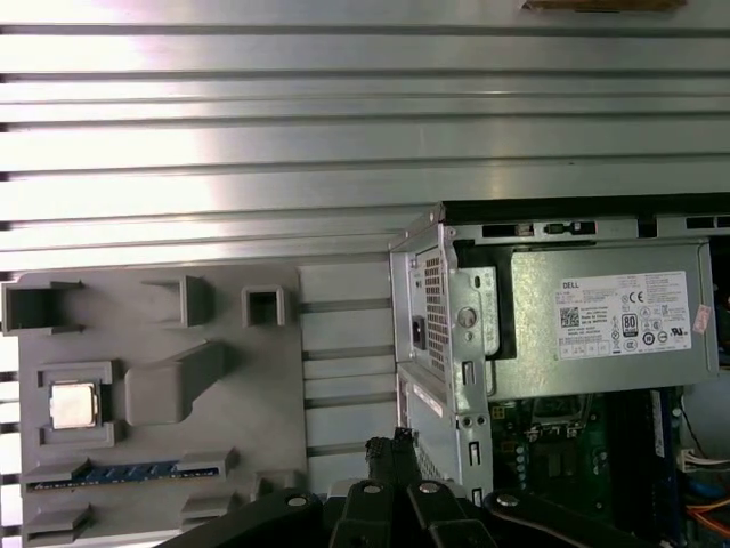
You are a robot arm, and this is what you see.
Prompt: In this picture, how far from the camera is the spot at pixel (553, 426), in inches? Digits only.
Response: 14.7

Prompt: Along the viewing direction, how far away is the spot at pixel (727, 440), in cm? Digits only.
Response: 40.0

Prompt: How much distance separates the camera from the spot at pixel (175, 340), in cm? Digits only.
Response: 36.2

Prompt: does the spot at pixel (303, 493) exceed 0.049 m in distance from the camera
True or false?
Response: true

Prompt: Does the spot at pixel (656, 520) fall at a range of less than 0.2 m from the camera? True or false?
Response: false

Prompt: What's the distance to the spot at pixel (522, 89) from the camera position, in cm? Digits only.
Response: 40.6

